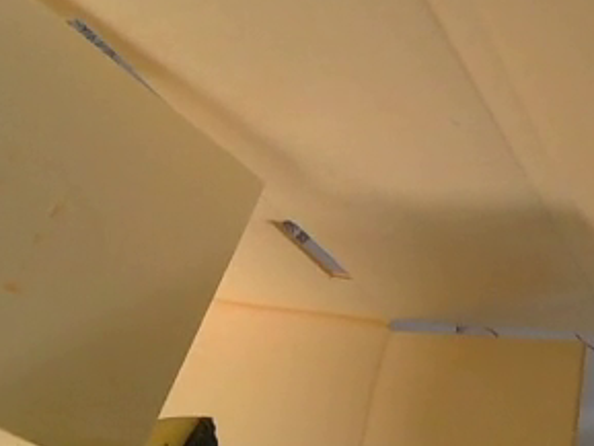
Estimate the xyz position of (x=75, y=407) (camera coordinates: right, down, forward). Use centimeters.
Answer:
(-2.1, 1.7, 8.2)

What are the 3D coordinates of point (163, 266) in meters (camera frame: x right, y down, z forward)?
(-0.014, 0.004, 0.089)

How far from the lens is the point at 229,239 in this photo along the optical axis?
0.315ft

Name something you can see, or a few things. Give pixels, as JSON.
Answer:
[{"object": "small slit", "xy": [307, 247]}]

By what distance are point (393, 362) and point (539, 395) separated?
3.0 cm

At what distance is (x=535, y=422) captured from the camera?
0.138 metres

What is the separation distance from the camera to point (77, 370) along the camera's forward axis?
81mm

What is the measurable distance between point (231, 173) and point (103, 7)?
0.93 inches

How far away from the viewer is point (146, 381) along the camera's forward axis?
0.286ft

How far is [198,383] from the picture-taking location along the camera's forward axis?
17.5cm

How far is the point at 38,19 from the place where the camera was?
79 millimetres

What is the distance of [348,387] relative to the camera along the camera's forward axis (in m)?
0.160

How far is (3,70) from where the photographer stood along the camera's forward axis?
7.7cm

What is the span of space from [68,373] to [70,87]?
0.089 ft

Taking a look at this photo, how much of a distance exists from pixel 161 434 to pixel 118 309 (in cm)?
1.4
